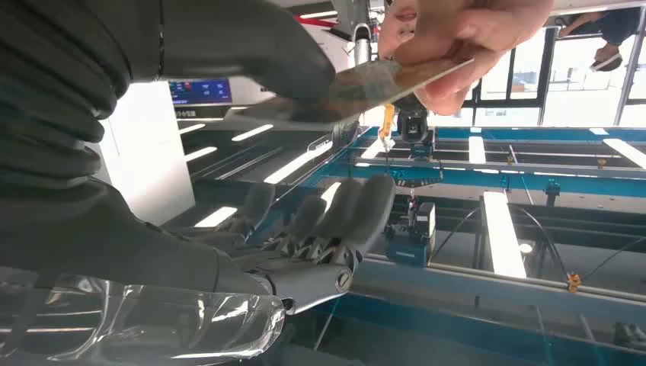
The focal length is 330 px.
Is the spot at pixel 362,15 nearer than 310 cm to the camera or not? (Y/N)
Y

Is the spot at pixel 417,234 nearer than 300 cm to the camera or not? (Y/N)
Y

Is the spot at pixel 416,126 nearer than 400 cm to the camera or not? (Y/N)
Y

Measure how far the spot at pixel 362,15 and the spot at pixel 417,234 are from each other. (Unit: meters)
1.391

